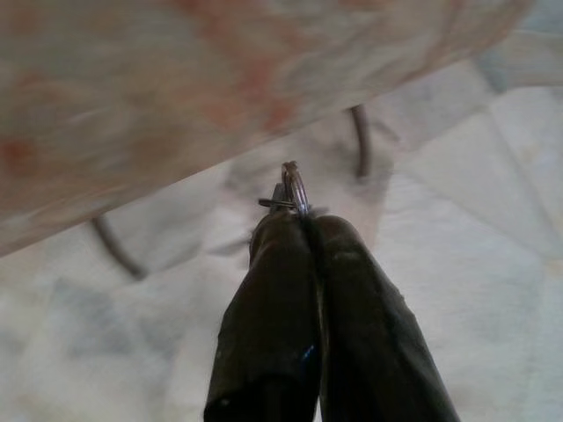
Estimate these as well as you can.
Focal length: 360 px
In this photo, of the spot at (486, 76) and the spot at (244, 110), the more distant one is the spot at (486, 76).
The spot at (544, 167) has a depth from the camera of 774 millimeters.
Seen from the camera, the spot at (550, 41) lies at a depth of 827 millimeters.
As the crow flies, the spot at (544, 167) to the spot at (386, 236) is 397 millimeters.
